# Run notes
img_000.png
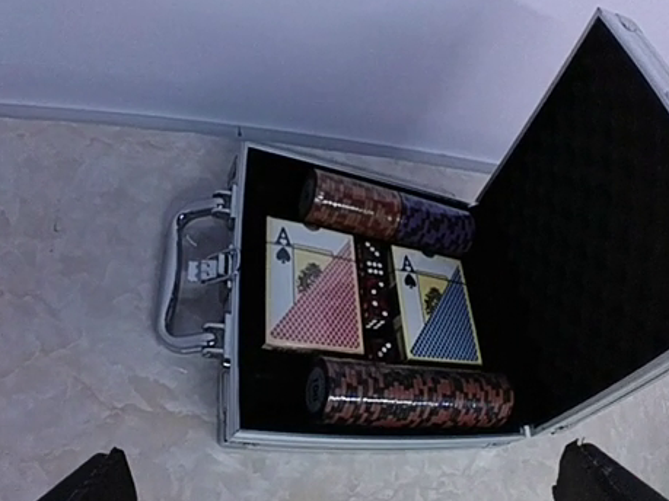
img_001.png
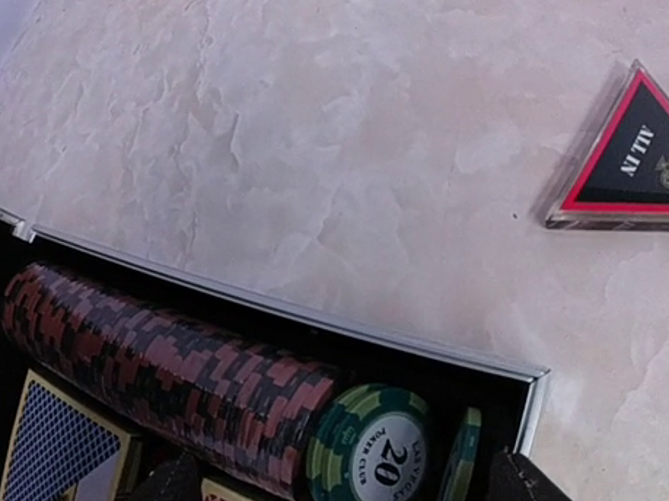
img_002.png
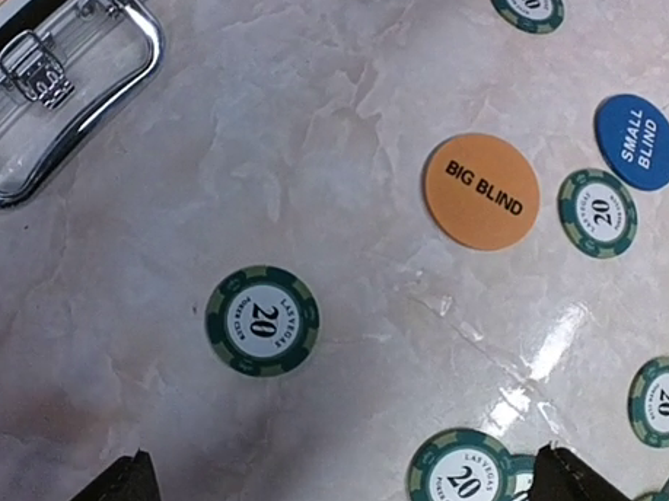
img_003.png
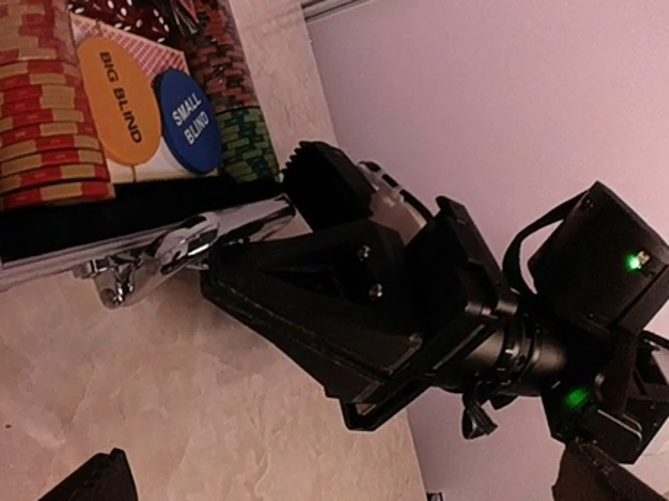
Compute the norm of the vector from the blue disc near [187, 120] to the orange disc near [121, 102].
37 mm

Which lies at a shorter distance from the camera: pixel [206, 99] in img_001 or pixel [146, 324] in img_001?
pixel [146, 324] in img_001

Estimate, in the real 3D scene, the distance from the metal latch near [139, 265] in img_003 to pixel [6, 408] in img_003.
60 mm

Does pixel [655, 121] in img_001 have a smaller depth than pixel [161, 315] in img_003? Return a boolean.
true

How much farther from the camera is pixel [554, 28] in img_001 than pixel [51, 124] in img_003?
58 mm

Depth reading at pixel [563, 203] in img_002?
200 mm

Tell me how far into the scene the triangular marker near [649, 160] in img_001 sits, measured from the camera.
137 mm

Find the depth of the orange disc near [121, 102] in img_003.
165 mm

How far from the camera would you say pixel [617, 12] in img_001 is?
165 mm

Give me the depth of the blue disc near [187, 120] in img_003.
199 mm

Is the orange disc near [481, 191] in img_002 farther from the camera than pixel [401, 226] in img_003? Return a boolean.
false

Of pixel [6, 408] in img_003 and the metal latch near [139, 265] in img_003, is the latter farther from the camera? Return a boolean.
true

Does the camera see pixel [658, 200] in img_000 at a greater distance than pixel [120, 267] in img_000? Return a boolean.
false

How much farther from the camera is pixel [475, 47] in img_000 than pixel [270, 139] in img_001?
196 mm

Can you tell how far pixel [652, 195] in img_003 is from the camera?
592 mm

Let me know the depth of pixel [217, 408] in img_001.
125 mm

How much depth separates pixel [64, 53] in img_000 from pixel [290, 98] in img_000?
99 mm

